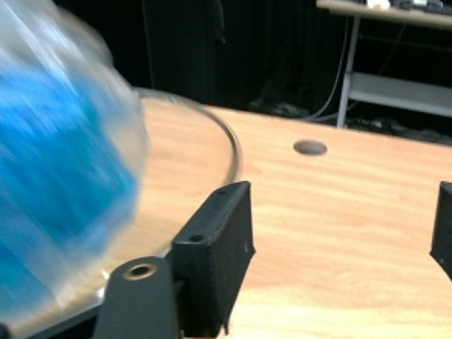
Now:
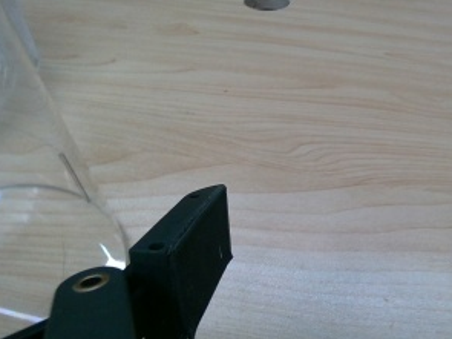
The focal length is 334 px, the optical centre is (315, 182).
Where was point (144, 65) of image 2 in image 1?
hidden
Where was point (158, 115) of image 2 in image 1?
hidden
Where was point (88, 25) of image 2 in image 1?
[181, 161]
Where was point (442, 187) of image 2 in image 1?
[445, 314]
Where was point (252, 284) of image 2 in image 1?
out of view
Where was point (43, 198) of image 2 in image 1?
hidden
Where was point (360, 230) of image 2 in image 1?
out of view
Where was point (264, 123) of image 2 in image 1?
[313, 253]
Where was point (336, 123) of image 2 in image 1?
[366, 256]
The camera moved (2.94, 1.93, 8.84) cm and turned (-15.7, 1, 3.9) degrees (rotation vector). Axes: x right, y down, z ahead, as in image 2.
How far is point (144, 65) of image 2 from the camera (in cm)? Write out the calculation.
Match in image 1: hidden, so can't triangulate
Depth ≈ 26.3 cm
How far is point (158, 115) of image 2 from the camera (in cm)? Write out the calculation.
Match in image 1: hidden, so can't triangulate
Depth ≈ 22.4 cm
